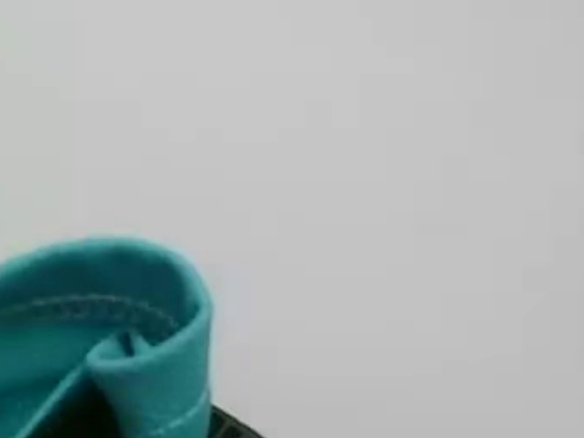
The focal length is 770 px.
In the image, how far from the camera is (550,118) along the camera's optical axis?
1.135ft

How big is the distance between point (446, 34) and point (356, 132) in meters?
0.07

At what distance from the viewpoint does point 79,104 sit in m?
0.33

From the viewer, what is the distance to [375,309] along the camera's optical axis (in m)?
0.31

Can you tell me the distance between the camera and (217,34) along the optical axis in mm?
353

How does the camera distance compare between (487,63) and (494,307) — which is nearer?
(494,307)

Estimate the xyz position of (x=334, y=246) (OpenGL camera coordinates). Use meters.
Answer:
(0.017, -0.011, -0.316)

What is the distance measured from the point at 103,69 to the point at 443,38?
153mm

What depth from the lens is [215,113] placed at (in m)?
0.34

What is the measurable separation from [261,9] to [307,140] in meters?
0.07

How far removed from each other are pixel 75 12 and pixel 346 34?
12.4 cm

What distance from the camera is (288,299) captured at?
1.007 feet

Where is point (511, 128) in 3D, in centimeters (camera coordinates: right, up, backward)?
(9.3, 3.8, -34.3)

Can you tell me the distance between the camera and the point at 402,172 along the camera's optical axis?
0.33 meters

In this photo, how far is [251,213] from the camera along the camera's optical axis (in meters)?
0.32

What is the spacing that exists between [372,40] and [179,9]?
0.291 feet

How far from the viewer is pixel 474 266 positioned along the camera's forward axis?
31.6 centimetres

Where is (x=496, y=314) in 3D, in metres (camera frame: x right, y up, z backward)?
(0.079, -0.038, -0.308)

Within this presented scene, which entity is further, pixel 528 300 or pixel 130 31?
pixel 130 31

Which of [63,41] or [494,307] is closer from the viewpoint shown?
[494,307]

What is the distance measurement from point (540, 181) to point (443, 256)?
54 mm
